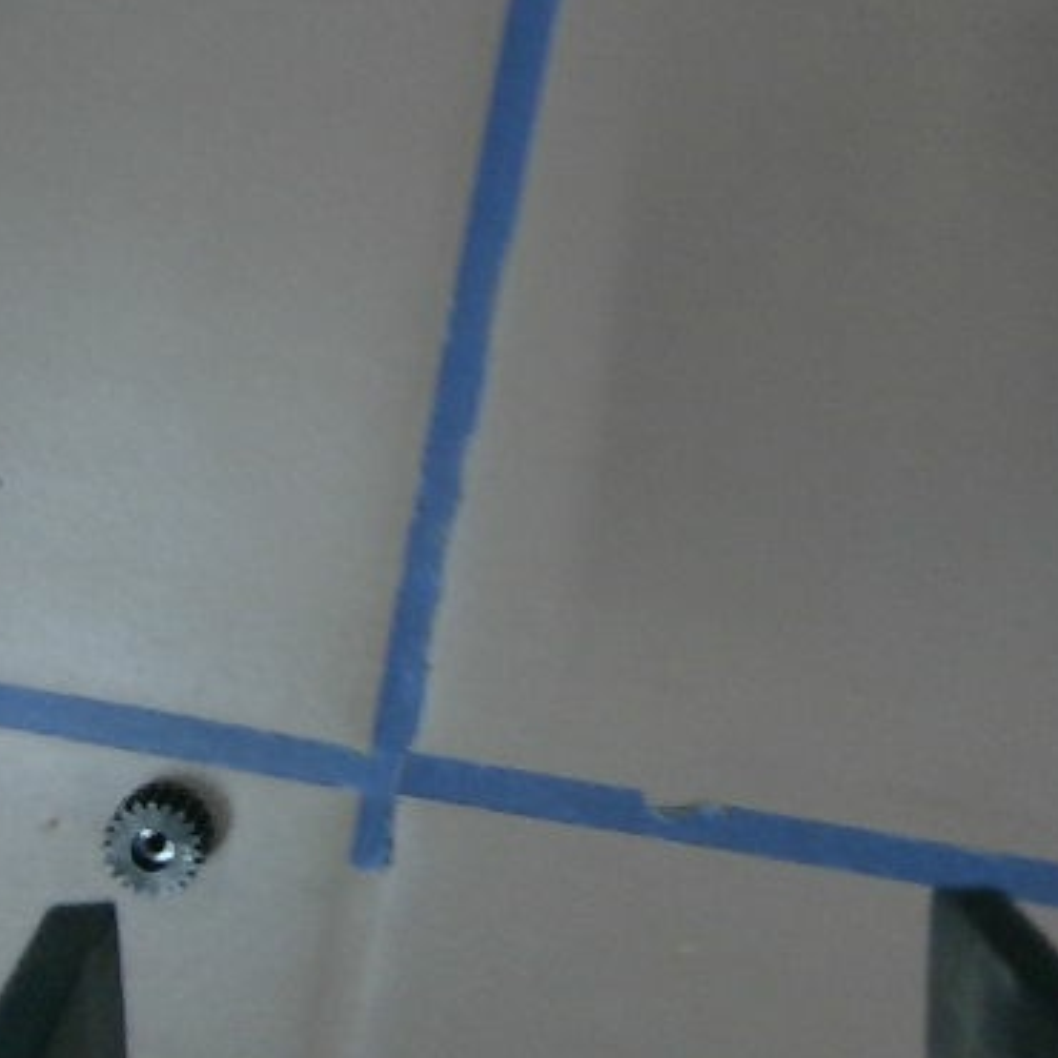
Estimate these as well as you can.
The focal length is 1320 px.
- estimated width of the toothed twin gear: 2.0cm
- camera-to-toothed twin gear distance: 28.0cm
